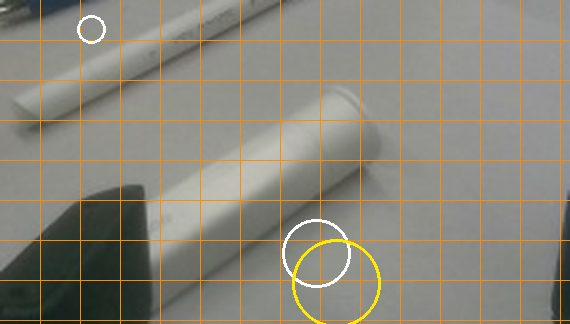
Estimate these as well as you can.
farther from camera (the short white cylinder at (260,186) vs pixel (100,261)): short white cylinder at (260,186)
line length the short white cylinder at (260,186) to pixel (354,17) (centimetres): 11.1
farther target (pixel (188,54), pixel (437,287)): pixel (188,54)
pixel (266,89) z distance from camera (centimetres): 21.5
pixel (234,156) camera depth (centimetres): 16.5
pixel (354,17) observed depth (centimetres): 24.2
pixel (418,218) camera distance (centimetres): 17.2
